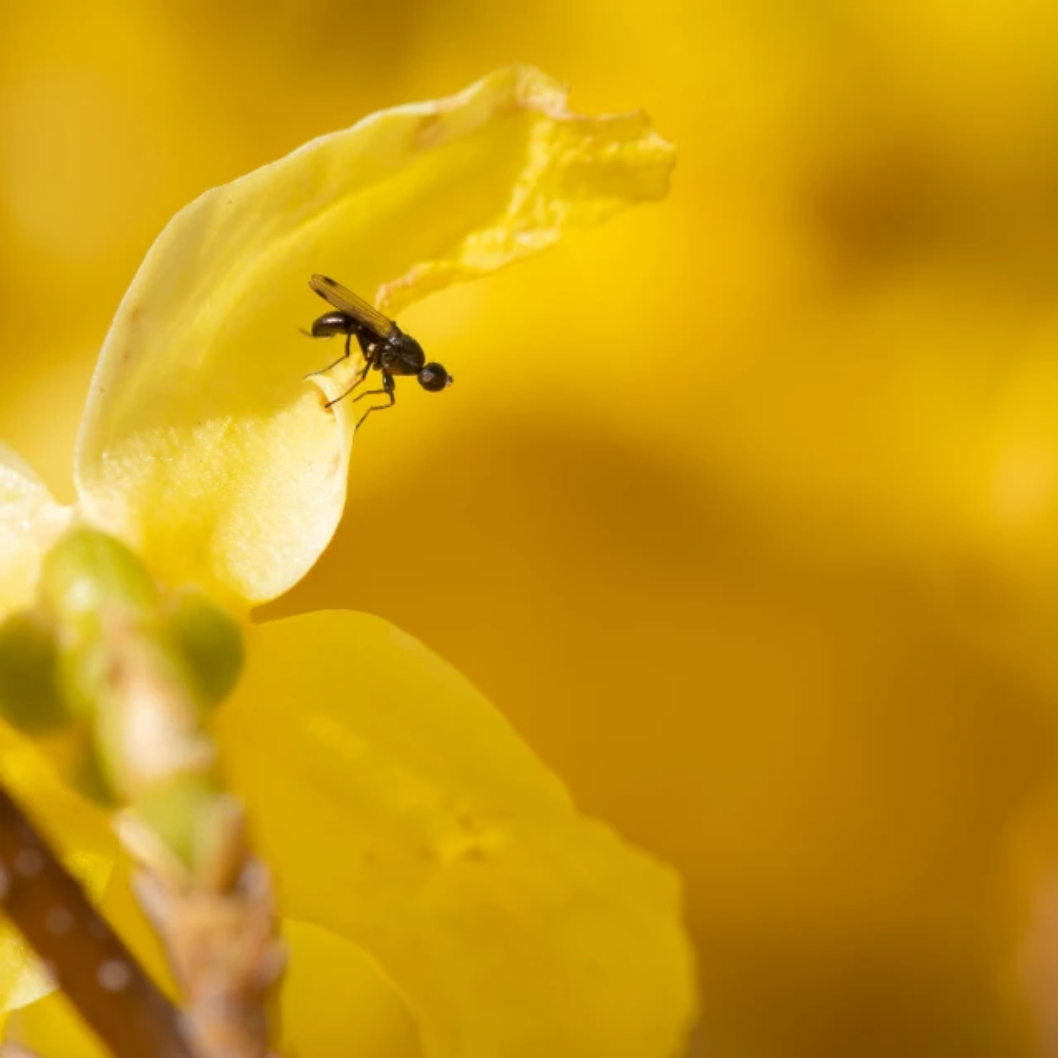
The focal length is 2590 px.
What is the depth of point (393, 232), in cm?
5.0
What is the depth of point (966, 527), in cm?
7.2
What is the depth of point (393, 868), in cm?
5.1
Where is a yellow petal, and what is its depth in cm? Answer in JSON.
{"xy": [245, 307], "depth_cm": 4.9}
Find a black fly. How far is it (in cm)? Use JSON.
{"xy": [373, 345], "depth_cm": 6.3}
